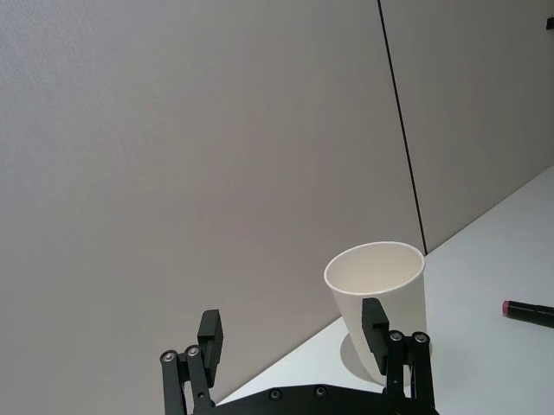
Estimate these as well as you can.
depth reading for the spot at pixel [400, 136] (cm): 44
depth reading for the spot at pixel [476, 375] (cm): 30
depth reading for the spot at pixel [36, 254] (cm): 26
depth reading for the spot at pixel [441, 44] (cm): 47
